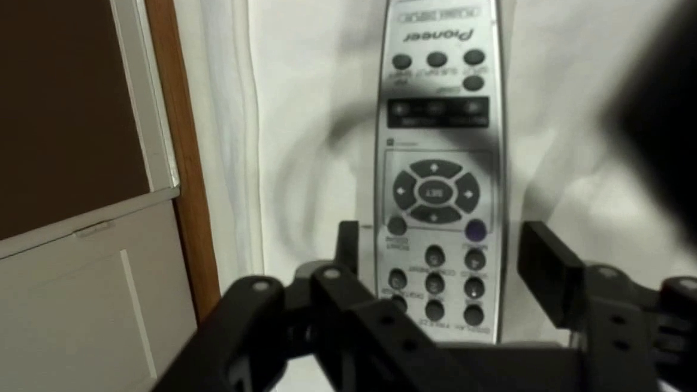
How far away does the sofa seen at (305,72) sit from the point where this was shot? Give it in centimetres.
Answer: Its depth is about 18.7 centimetres.
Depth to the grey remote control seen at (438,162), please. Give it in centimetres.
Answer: Roughly 15.3 centimetres.
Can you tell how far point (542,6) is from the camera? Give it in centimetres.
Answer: Roughly 15.5 centimetres.
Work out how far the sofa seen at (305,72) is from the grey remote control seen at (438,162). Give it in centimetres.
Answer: They're about 7.3 centimetres apart.
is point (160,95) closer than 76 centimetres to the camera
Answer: nope
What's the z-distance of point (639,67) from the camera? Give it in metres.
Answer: It's 0.162 metres away.
